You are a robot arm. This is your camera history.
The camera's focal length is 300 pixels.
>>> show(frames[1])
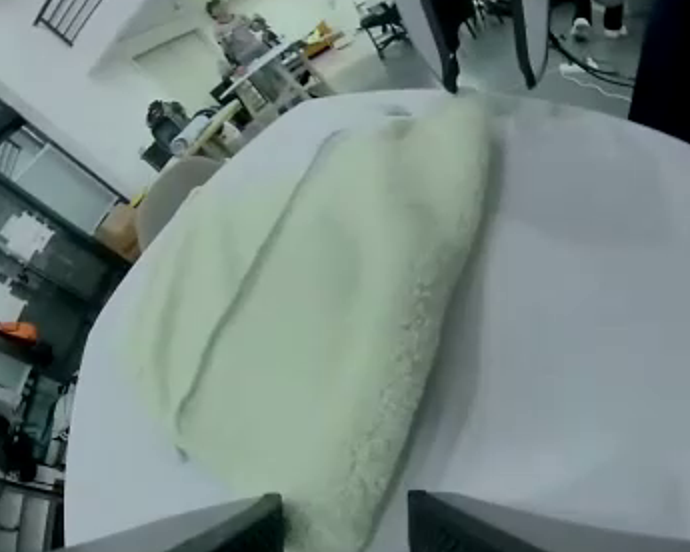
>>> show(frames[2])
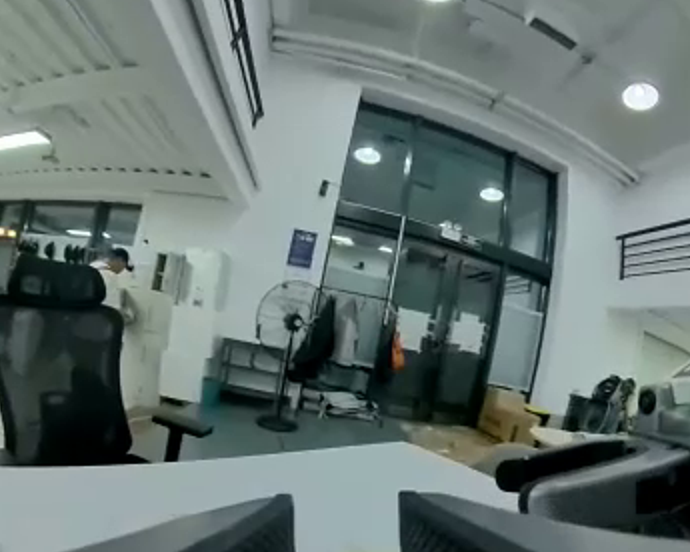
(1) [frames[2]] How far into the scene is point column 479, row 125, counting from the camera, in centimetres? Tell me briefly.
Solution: About 421 cm from the camera.
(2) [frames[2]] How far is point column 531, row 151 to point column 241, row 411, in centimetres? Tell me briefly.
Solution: Around 542 cm.
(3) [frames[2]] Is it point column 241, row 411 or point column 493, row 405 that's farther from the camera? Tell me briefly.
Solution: Looks like point column 493, row 405.
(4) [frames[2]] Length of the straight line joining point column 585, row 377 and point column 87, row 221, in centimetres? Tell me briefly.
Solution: That's roughly 768 cm.
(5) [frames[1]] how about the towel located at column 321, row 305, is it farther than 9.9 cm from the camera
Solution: Yes.
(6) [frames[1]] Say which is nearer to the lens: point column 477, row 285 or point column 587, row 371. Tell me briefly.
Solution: It's point column 587, row 371.
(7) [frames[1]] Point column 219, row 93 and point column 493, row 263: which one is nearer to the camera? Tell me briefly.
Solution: Point column 493, row 263, by the look of it.
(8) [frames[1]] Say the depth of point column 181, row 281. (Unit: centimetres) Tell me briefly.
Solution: About 34 cm.
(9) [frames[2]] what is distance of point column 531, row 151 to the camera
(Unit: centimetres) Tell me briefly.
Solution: The depth is 432 cm.
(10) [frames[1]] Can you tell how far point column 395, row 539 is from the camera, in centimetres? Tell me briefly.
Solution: Maybe 9 cm.
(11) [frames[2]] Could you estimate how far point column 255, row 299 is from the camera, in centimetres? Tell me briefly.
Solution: Approximately 341 cm.
